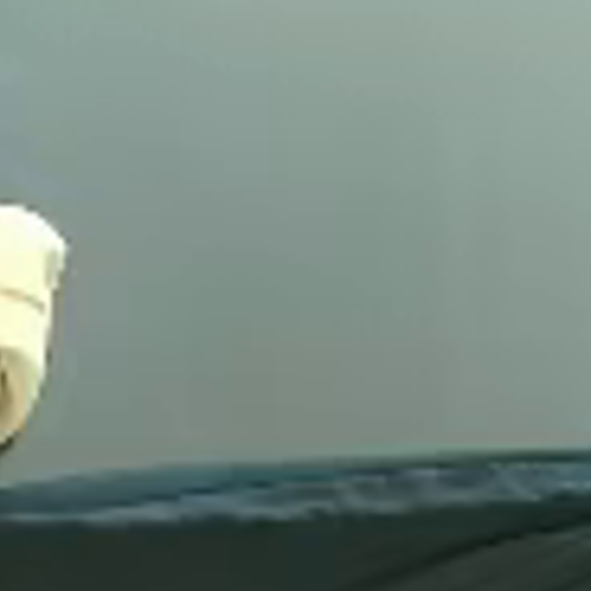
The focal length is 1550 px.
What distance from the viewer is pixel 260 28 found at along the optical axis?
0.54 metres

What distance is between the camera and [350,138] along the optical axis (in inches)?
21.11

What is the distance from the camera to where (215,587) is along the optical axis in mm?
445

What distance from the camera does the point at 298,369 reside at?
0.49 metres

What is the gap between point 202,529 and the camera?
0.45 m

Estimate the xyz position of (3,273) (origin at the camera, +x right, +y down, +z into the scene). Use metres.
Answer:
(-0.081, -0.006, 0.429)

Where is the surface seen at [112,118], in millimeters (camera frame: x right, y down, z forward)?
(-60, -58, 512)

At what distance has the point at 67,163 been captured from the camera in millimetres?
500

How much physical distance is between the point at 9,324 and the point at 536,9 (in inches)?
9.98

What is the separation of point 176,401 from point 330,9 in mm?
160

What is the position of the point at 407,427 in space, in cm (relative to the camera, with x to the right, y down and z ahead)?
(3.6, 4.2, 49.8)

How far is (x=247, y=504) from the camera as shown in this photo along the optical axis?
462 millimetres

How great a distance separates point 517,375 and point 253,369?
0.296ft

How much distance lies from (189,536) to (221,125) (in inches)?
5.77

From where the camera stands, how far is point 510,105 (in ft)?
1.84

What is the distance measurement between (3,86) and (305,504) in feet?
0.55

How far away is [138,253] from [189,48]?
8.0 cm

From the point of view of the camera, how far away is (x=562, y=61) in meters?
0.57
